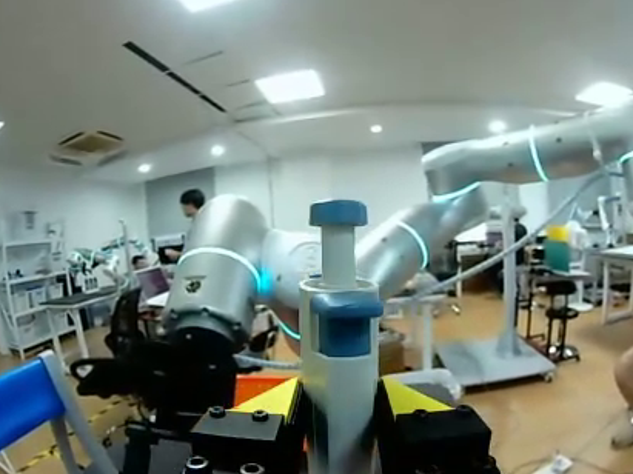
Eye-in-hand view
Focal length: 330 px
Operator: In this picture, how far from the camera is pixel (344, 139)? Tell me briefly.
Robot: Pixel (344, 139) sits 15.9 feet from the camera.
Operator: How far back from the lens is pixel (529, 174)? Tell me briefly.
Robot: The distance between the lens and pixel (529, 174) is 1.5 feet.
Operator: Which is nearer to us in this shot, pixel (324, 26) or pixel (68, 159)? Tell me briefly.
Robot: The nearer to the camera, of pixel (324, 26) and pixel (68, 159), is pixel (324, 26).
